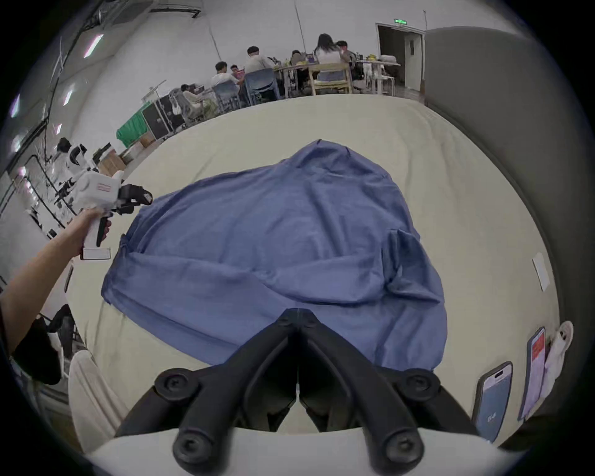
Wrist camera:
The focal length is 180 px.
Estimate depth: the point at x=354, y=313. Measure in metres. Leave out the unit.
0.186
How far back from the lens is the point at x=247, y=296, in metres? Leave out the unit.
0.215
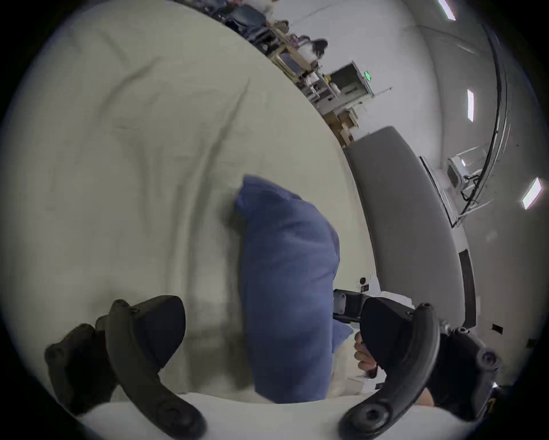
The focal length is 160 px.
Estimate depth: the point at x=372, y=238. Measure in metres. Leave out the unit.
0.841
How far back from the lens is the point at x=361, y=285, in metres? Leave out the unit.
0.482
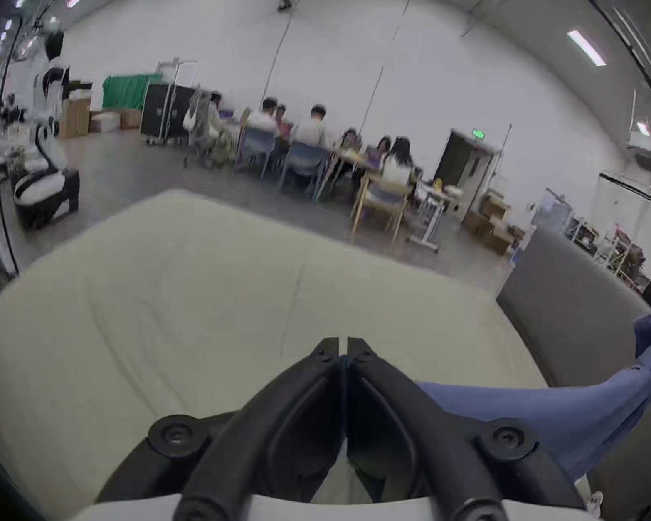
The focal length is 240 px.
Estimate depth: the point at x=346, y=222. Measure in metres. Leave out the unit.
2.964
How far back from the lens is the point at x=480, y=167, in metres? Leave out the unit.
5.199
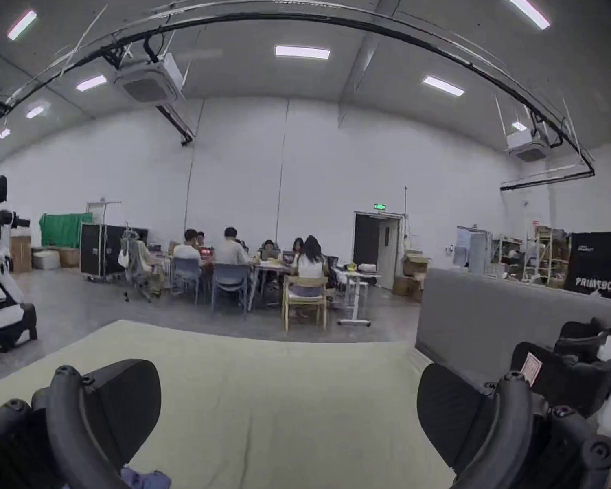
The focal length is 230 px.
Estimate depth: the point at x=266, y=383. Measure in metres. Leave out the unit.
0.852
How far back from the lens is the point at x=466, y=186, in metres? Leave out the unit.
6.729
